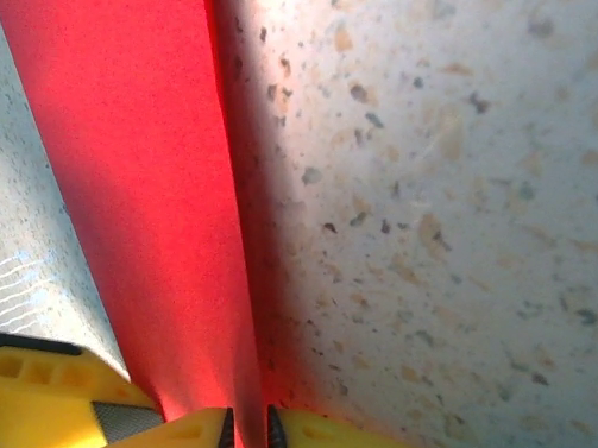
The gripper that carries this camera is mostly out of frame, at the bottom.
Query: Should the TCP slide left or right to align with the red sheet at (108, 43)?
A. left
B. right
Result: A
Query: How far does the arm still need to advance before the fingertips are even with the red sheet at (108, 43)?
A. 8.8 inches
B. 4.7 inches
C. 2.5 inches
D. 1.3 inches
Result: D
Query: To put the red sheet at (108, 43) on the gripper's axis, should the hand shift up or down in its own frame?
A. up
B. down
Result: A
